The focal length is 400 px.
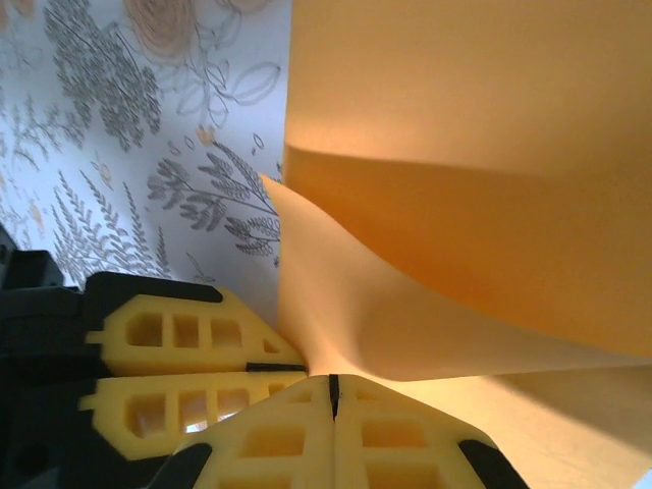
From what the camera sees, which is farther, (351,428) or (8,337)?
(8,337)

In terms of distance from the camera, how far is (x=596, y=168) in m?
0.069

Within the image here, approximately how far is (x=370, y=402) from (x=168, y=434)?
0.183ft

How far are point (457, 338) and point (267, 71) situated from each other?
0.272ft

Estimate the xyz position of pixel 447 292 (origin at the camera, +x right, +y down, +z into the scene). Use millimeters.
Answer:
(28, 11, 93)

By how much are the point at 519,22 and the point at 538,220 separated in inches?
1.41

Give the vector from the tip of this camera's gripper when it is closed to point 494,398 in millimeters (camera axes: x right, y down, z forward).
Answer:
(39, 2, 3)

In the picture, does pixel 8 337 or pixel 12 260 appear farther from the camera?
pixel 12 260

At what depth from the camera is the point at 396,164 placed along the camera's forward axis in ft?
0.301

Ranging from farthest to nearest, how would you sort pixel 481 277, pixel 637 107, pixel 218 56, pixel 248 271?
1. pixel 248 271
2. pixel 218 56
3. pixel 481 277
4. pixel 637 107

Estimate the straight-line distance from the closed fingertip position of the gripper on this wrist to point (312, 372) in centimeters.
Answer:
3.9

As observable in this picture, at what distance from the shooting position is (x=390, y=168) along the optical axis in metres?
0.093

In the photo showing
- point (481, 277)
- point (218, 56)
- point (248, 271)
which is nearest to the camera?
point (481, 277)

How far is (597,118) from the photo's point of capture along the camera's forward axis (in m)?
0.066

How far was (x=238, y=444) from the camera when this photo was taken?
6.3 cm

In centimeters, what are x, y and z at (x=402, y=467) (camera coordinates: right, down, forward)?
(1.1, 3.3, 5.8)

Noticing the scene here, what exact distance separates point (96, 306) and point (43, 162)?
172mm

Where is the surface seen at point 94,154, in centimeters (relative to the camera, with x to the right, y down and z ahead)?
(-11.0, -4.2, 18.4)

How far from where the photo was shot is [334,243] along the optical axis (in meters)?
0.101

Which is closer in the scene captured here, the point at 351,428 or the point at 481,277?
the point at 351,428

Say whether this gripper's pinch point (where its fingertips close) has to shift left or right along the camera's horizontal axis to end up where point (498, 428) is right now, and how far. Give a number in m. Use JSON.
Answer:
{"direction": "right", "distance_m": 0.041}

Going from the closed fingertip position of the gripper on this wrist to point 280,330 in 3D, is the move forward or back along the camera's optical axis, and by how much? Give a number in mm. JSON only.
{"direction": "forward", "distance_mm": 46}

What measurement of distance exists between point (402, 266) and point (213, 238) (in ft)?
0.257

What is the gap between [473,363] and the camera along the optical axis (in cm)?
8.9

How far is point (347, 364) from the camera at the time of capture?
0.113 m

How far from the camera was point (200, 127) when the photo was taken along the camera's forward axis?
13.1cm

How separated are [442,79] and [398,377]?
0.071m
